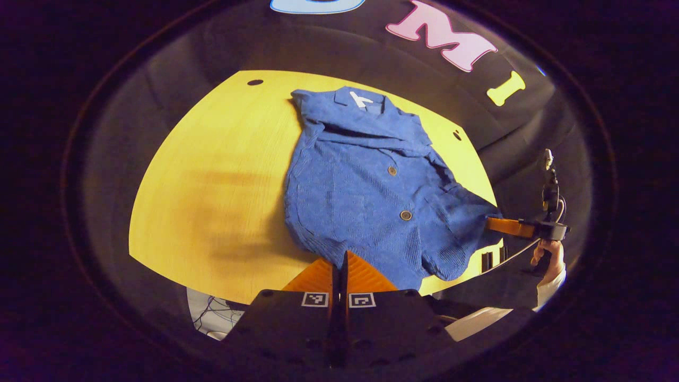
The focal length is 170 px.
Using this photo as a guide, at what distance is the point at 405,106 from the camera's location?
52.2 cm

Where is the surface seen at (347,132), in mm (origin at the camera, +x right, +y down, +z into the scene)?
(16, -153, 342)

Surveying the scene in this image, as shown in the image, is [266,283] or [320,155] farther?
[320,155]

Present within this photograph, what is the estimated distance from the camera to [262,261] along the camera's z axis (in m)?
0.223

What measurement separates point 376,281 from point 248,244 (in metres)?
0.212

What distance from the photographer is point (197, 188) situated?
0.237m

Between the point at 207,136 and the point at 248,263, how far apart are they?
339mm

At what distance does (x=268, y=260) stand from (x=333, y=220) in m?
0.126

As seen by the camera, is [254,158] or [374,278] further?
[254,158]

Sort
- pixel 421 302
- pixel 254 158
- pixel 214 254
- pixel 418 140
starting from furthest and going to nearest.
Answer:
pixel 418 140
pixel 254 158
pixel 214 254
pixel 421 302

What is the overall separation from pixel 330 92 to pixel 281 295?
53.1 cm

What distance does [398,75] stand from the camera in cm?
41.3

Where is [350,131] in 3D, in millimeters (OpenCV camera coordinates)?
(24, -156, 338)

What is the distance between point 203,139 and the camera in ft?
0.934

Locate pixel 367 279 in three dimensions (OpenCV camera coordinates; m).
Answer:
(0.018, 0.062, 0.097)

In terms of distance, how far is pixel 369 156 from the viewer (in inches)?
13.29

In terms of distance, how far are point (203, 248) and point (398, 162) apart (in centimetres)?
42.5

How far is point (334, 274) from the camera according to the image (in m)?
0.108

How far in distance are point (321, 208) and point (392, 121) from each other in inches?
13.14

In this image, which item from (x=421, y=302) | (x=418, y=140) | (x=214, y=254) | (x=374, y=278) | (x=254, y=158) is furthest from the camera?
(x=418, y=140)

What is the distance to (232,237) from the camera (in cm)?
22.2

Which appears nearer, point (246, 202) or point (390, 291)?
point (390, 291)

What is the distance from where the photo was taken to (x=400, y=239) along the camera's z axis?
26.5 cm
